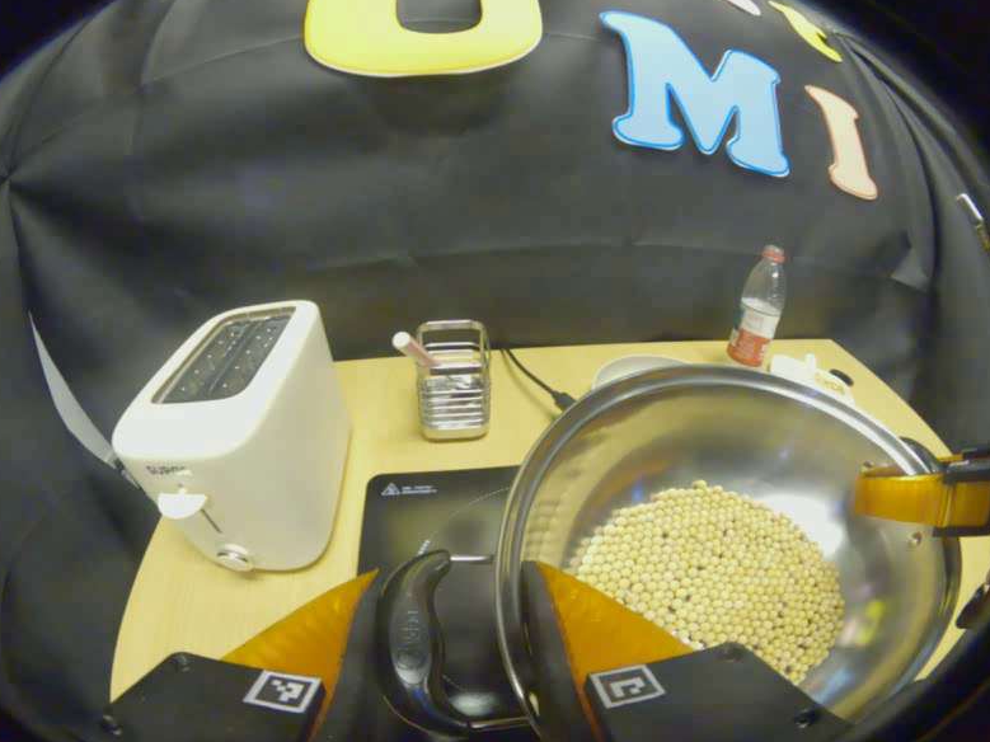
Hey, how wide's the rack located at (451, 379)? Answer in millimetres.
78 mm
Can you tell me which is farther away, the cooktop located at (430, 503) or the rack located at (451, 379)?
the rack
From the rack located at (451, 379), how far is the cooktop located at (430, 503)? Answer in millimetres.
175 mm
